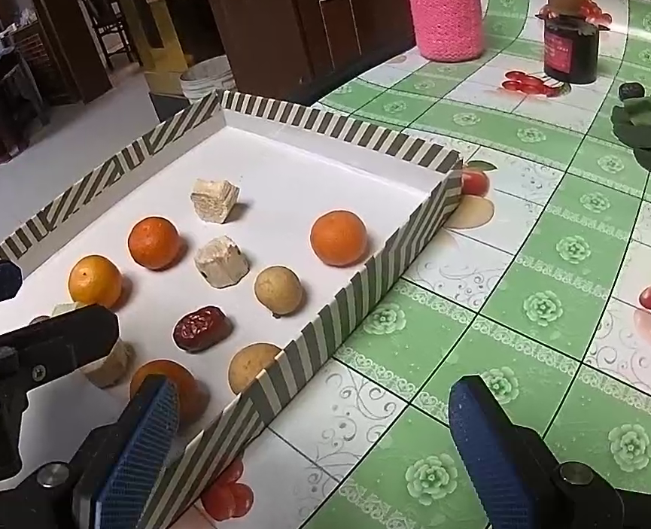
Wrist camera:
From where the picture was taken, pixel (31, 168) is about 2.481 metres away.
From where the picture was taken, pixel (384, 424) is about 0.187 metres away.
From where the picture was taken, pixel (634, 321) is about 0.193 metres away.
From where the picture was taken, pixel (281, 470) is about 0.179 metres away.
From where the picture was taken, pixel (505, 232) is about 0.255 metres away.
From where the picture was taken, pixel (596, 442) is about 0.158 metres away.
